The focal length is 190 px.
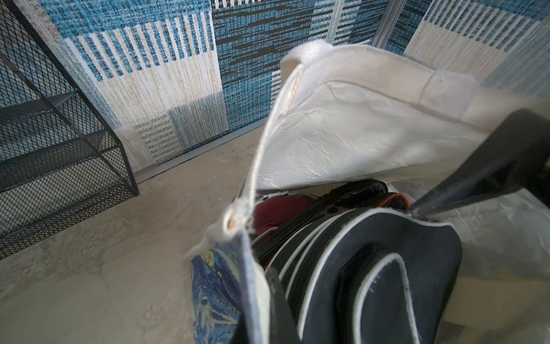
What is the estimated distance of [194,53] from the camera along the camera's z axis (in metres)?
0.351

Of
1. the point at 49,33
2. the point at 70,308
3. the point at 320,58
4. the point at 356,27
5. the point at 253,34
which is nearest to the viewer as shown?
the point at 320,58

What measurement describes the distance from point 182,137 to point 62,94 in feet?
0.695

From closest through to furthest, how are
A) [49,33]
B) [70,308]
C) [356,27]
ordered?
[49,33] → [70,308] → [356,27]

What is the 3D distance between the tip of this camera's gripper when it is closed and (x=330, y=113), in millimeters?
149

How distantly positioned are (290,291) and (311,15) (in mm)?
521

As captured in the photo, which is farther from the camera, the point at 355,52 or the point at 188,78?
the point at 188,78

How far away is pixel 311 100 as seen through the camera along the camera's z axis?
0.174 m

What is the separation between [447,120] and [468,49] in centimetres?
55.8

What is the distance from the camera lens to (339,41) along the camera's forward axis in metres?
0.556

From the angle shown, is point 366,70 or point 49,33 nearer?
point 366,70

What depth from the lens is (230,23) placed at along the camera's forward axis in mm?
352

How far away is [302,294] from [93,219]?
417mm

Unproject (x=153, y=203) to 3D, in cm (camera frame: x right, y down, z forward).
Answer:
(-22.5, 7.0, 38.7)

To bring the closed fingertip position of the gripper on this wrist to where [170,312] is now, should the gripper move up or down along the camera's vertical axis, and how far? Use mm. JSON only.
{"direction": "down", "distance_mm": 157}

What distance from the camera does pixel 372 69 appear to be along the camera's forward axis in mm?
156

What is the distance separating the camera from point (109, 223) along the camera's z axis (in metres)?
0.361

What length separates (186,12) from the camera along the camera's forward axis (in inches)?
11.95

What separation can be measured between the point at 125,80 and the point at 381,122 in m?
0.377

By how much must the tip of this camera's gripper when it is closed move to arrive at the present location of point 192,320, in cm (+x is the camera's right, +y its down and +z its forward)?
(-11.0, 16.4, 19.2)

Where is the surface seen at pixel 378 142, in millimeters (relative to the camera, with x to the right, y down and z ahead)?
(119, -25, 203)

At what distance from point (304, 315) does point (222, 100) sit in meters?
0.424

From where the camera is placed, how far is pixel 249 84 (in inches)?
18.52

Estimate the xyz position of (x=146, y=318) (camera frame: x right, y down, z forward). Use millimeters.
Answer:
(-178, 213, 286)

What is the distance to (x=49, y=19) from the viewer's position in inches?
8.99

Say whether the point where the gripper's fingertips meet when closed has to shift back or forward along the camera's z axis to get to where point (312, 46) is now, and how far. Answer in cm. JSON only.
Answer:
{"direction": "forward", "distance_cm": 4.0}
